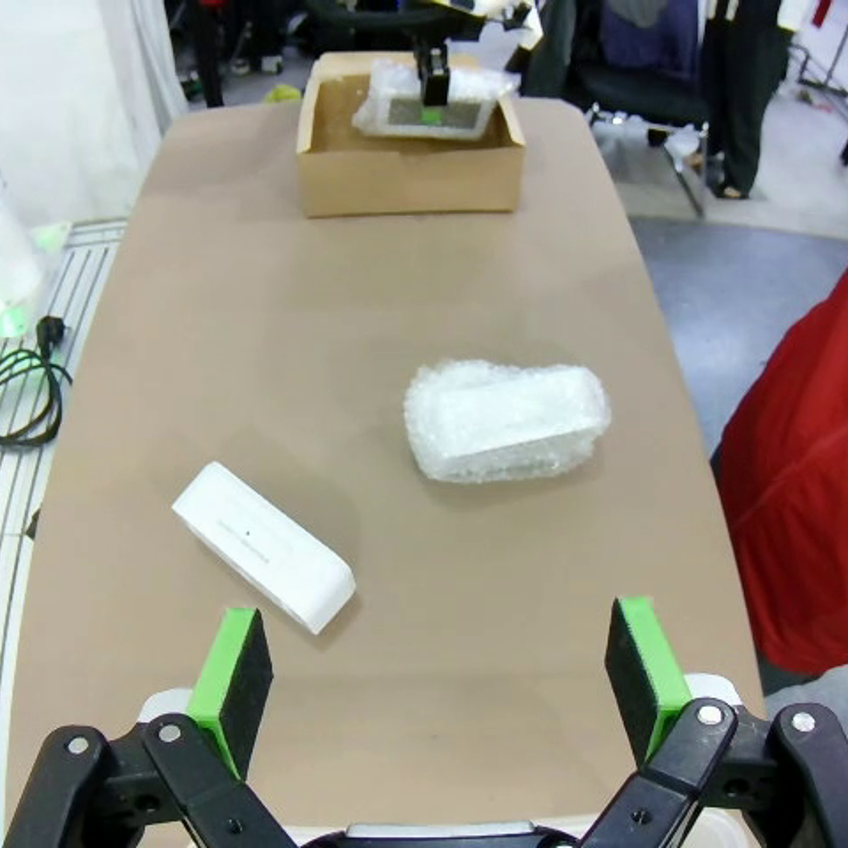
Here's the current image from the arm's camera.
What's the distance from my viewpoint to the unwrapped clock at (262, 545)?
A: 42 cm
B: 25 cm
A: 42 cm
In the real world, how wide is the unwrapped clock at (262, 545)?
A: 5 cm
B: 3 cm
A: 5 cm
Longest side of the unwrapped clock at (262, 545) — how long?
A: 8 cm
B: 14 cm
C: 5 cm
B: 14 cm
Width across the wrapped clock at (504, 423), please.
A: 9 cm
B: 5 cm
A: 9 cm
